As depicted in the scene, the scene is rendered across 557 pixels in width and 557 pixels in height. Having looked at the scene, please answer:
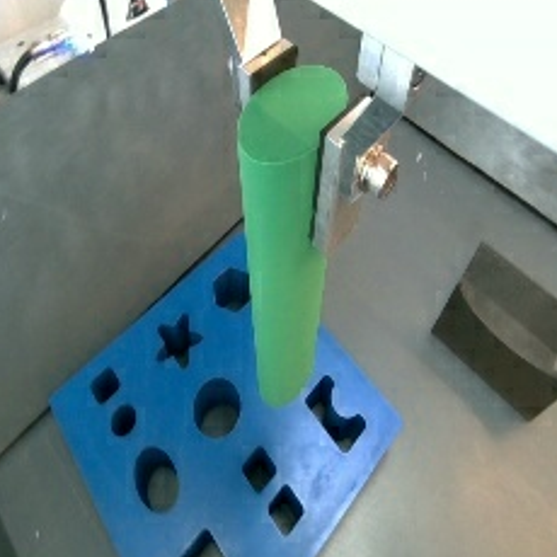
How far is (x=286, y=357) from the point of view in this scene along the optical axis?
0.196m

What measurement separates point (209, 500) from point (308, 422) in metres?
0.097

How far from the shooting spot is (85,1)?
64.2cm

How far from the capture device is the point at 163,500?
34.7 cm

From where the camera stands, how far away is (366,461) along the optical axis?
1.072ft

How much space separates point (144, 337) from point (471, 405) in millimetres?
344

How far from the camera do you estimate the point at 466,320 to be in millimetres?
398

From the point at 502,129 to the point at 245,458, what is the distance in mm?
503

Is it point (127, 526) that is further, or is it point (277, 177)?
point (127, 526)

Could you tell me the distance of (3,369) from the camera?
0.353 meters

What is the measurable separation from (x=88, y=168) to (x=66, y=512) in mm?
250

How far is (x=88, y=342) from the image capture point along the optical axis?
39.7cm

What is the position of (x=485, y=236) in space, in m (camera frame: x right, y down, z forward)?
(0.281, -0.043, 0.515)

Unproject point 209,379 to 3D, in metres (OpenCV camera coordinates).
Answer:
(-0.064, 0.070, 0.353)

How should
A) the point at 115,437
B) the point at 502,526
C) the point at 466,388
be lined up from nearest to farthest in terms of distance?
the point at 115,437
the point at 502,526
the point at 466,388

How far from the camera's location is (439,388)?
413 millimetres

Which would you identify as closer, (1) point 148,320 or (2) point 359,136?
(2) point 359,136
